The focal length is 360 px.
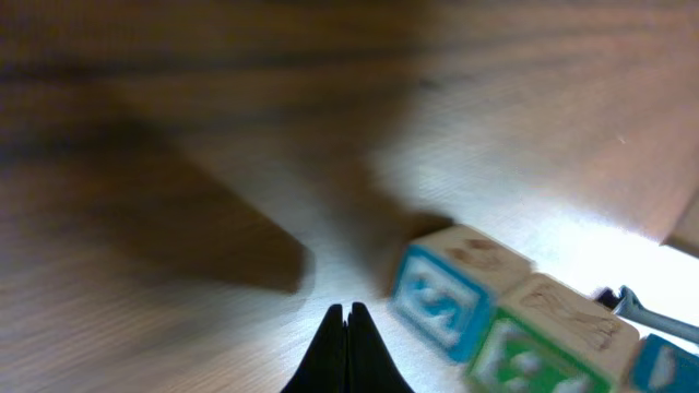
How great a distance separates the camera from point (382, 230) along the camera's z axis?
0.106 m

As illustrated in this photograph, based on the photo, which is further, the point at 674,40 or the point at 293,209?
the point at 674,40

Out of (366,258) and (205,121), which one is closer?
(205,121)

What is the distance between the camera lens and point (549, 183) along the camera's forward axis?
0.559 feet

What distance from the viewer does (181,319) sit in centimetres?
7.7

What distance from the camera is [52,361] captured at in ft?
0.210

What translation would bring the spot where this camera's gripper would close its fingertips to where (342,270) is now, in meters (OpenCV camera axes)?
(-0.002, -0.013, 0.007)

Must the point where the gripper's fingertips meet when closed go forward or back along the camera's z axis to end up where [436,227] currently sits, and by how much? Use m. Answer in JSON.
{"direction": "forward", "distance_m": 0.028}

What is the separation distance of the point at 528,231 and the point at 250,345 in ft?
0.477

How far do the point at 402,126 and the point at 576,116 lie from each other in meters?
0.108

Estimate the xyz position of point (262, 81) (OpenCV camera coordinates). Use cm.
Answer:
(-1.6, -2.2, 6.6)

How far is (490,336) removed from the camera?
0.095 meters

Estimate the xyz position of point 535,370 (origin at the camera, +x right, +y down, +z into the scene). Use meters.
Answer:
(0.046, 0.043, 0.088)

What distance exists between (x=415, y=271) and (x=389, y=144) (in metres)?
0.044

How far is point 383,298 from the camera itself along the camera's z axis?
0.400ft

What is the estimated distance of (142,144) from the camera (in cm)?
5.8

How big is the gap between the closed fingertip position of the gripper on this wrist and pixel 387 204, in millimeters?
34

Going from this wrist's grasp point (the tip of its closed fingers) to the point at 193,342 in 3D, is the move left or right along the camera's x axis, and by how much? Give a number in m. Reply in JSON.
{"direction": "left", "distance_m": 0.035}

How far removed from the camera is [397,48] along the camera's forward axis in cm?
8.1

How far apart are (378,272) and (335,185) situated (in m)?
0.040

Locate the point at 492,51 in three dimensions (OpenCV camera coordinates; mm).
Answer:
(41, -42, 102)

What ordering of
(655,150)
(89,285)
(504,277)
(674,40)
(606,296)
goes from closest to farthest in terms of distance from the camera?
(89,285), (504,277), (674,40), (655,150), (606,296)

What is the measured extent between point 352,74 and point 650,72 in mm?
203

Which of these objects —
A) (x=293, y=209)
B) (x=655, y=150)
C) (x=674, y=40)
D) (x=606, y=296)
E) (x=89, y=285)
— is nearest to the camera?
(x=89, y=285)

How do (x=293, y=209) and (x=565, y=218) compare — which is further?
(x=565, y=218)

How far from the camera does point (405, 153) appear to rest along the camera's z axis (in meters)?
0.098
